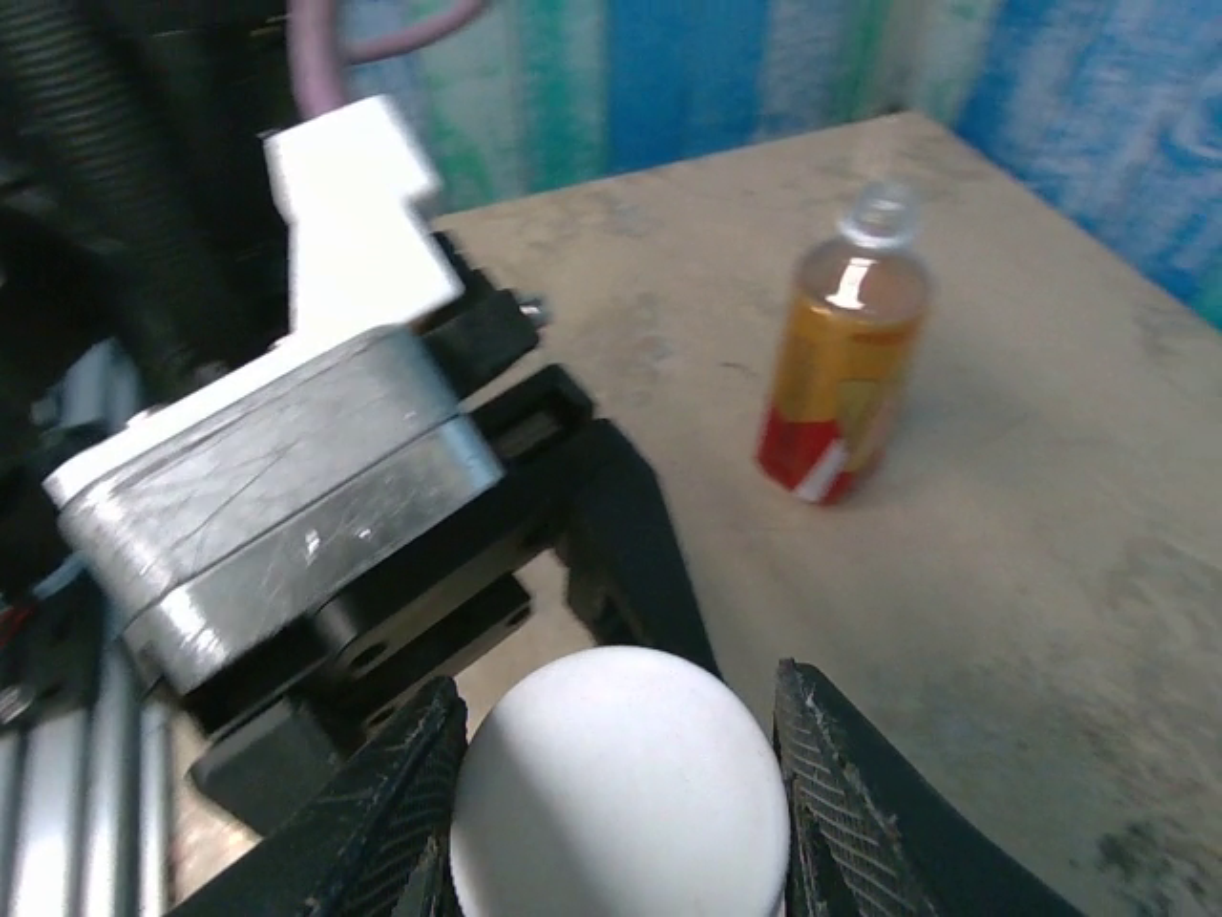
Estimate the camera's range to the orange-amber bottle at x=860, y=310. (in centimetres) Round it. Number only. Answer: 34
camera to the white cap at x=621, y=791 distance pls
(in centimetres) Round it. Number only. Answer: 8
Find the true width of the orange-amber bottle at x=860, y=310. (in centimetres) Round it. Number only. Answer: 6
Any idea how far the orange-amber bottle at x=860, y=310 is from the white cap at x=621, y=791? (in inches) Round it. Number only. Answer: 12
